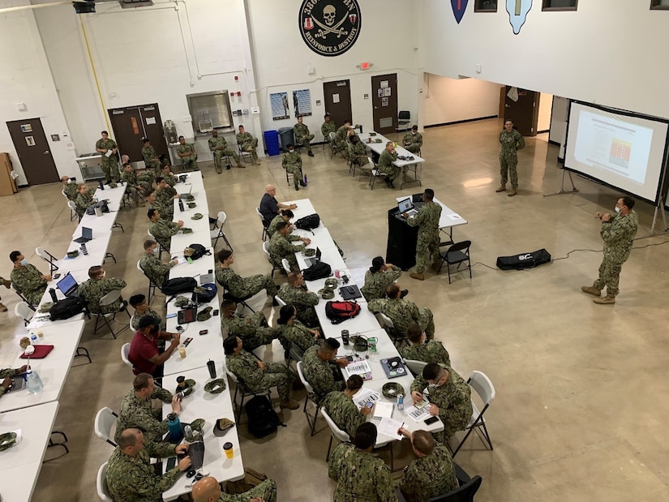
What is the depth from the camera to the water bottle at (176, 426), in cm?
484.0
